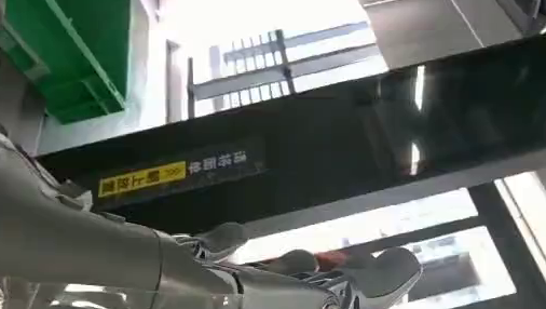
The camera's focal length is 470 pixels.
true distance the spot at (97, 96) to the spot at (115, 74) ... 84 mm.
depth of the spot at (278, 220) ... 445 mm.
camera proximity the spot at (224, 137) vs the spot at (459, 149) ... The spot at (459, 149).
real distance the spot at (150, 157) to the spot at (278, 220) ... 160 mm.
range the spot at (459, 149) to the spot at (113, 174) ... 349 mm.
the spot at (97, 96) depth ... 680 mm.
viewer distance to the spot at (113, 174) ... 501 mm.
